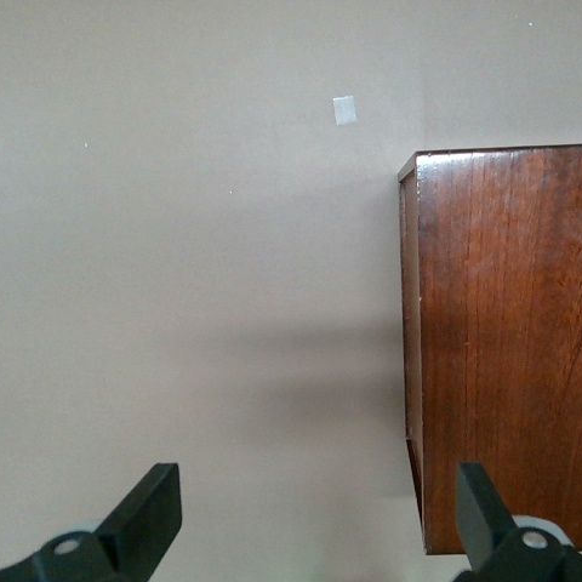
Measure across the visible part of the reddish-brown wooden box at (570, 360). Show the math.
Physical span: about 33.1 cm
Edges: (565, 147), (575, 540)
Span in the image = sqrt((575 - 565)^2 + (540 - 147)^2) = 393 px
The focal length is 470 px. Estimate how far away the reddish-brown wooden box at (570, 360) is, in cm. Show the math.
Distance = focal length * physical span / span in the image = 470 * 33.1 / 393 = 39.6 cm
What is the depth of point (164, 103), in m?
0.547
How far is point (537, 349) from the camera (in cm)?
37.5
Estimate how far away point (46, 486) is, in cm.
64.0
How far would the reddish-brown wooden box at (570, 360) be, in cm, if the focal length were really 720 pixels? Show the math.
Distance = focal length * physical span / span in the image = 720 * 33.1 / 393 = 60.6 cm
